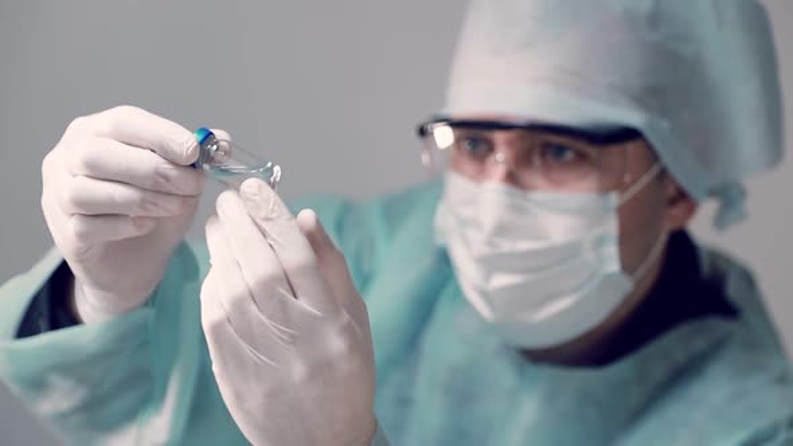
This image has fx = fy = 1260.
Operator: Give the true size of the glass ampoule near (231, 161) along its longest axis. Use a full sentence.
Robot: Judging from the image, the glass ampoule near (231, 161) is about 4.7 centimetres long.
Operator: Say the depth of the glass ampoule near (231, 161). Use a full sentence.
Robot: The distance from the camera to the glass ampoule near (231, 161) is 63.0 centimetres.
Operator: i need the depth for the white latex glove near (120, 203)
Use a full sentence.
Robot: From the viewpoint of this photo, the white latex glove near (120, 203) is 62.0 centimetres away.
Operator: How wide does the glass ampoule near (231, 161) measure? Use a full sentence.
Robot: The glass ampoule near (231, 161) measures 2.0 centimetres across.
